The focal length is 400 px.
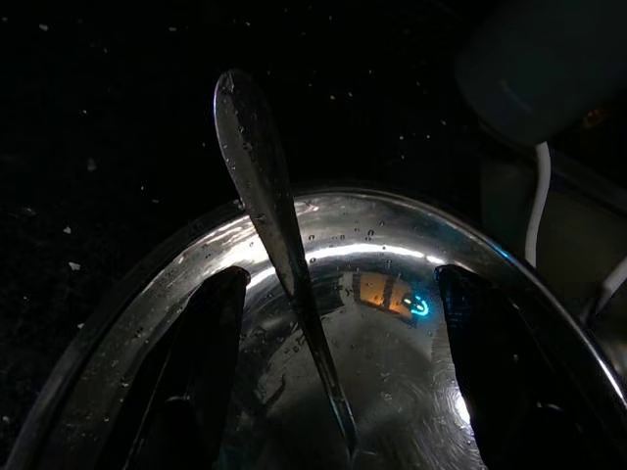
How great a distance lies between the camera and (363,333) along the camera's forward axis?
0.511 ft

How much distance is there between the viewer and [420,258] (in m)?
0.159

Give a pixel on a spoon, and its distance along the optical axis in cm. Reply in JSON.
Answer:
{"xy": [270, 219], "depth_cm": 8.4}

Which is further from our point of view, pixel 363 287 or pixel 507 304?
pixel 363 287

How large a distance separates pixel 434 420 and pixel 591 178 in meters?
0.370

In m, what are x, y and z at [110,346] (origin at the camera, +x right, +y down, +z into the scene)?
(-0.063, 0.035, 0.122)

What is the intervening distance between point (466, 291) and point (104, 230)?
0.506 feet

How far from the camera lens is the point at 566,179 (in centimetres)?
39.1

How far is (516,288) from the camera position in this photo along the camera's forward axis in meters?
0.149

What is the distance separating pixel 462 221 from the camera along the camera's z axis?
0.153 m

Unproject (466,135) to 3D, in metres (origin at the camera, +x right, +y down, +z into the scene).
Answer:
(0.129, -0.082, 0.335)

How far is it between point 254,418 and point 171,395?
0.085 meters

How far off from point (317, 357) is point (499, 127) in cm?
28.7

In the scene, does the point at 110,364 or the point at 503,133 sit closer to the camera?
the point at 110,364

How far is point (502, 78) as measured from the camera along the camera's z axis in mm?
315

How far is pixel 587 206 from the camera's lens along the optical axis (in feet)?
1.309

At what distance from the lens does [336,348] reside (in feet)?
0.497

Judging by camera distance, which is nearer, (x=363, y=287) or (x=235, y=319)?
(x=235, y=319)
